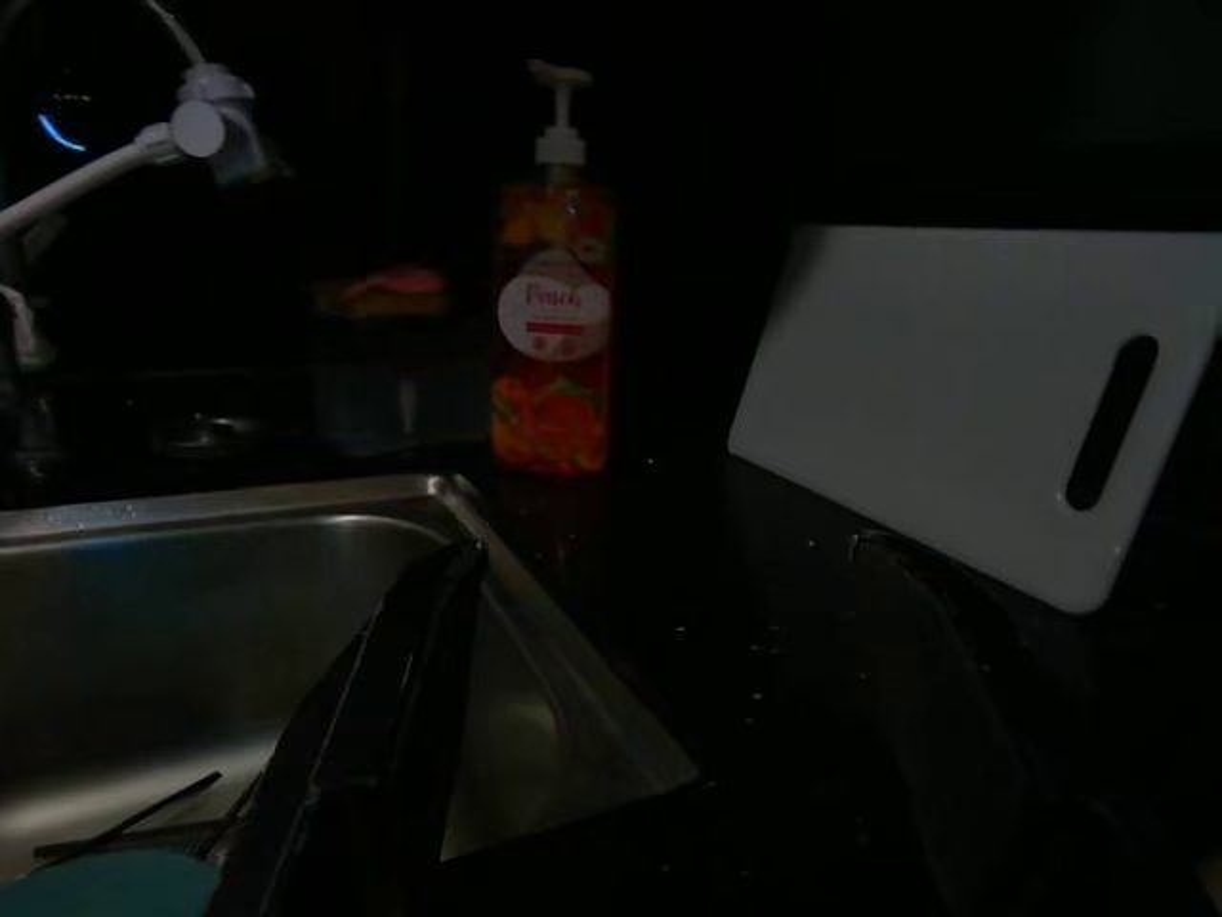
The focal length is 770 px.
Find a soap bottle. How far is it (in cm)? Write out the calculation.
Position in the image: (558, 220)
Endpoints: (547, 472), (563, 67)
Span in the image = √((563 − 547)² + (472 − 67)²) = 405 px
Actual span ≈ 27.3 cm
Distance from the camera = focal length × actual span ÷ span in the image = 770 × 27.3 ÷ 405 = 51.9 cm
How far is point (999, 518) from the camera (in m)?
0.439
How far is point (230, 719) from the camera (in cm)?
56.8
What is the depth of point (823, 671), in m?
0.333
